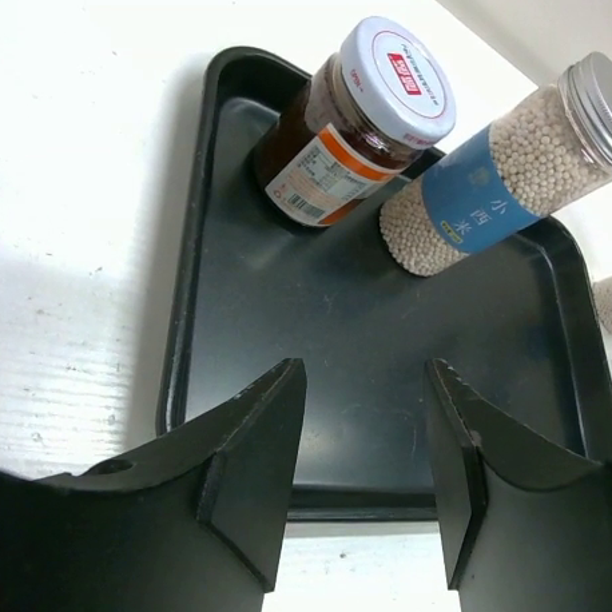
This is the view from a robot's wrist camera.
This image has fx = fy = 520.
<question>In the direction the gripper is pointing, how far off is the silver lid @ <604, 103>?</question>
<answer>5.2 inches</answer>
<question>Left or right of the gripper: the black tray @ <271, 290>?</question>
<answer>Left</answer>
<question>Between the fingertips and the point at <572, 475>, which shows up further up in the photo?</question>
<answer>The fingertips</answer>
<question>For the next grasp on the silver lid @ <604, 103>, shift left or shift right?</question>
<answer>Right</answer>
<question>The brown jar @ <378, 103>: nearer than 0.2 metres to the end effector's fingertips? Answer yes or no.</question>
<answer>Yes</answer>
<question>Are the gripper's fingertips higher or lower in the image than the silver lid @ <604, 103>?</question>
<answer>Lower</answer>
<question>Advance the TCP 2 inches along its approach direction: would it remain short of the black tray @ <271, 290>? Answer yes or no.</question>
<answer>Yes</answer>
